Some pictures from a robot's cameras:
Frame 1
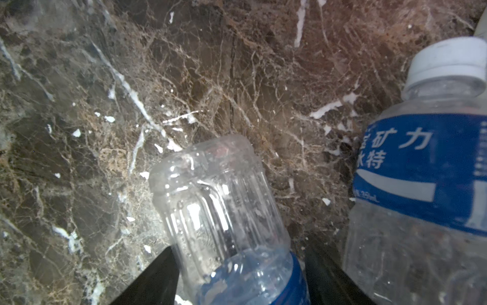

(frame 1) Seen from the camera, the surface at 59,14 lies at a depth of 15.1 centimetres.
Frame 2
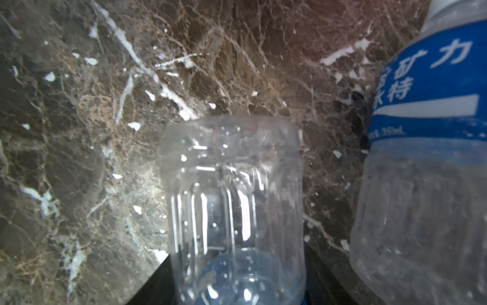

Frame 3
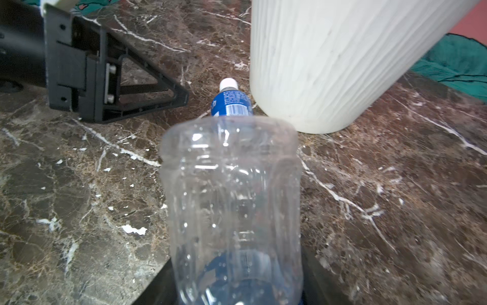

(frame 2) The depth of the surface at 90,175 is 11.9 centimetres.
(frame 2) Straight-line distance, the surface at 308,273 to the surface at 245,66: 12.1 centimetres.
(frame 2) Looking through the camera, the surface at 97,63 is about 12.2 centimetres away.
